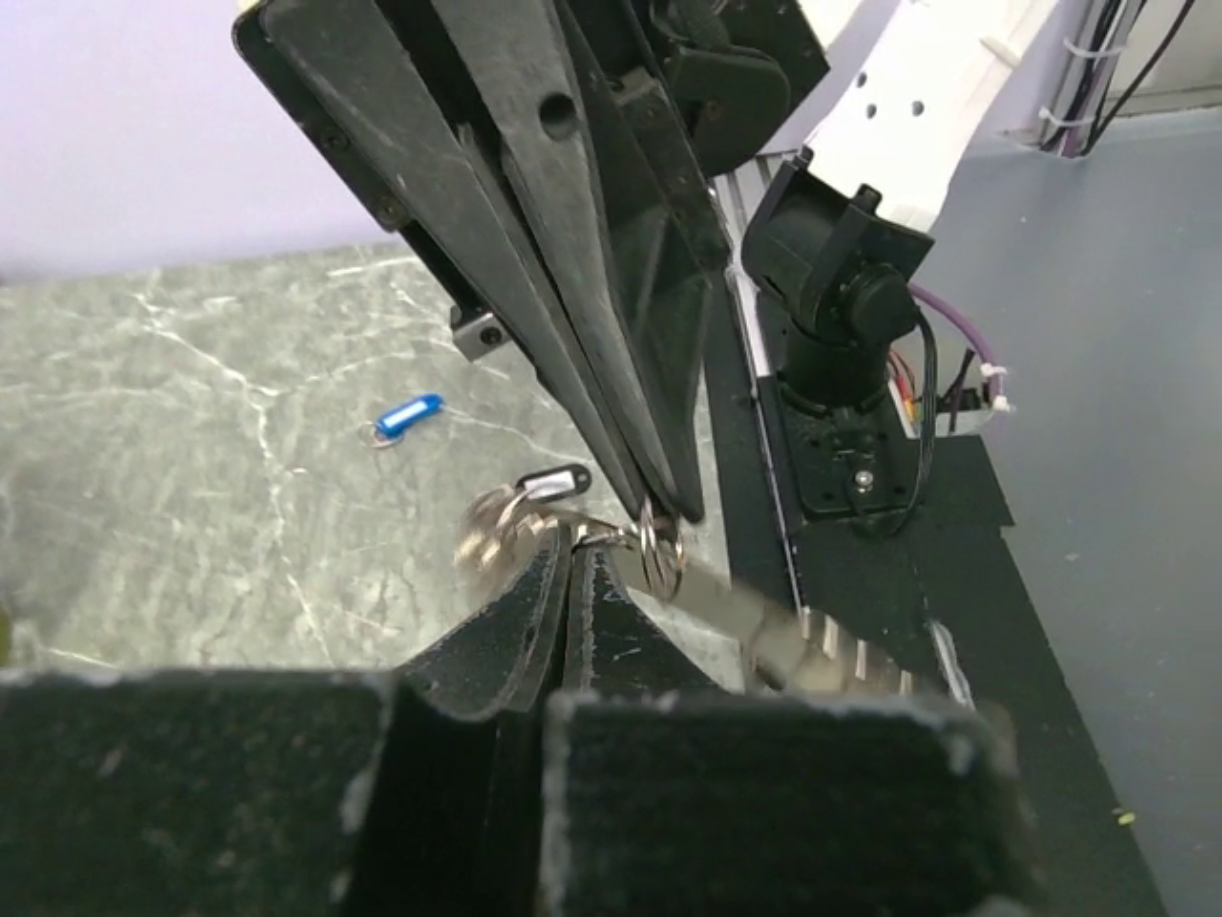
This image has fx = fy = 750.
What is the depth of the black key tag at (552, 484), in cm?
47.0
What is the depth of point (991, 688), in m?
0.358
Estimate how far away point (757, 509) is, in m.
0.444
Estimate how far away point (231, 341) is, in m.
0.605
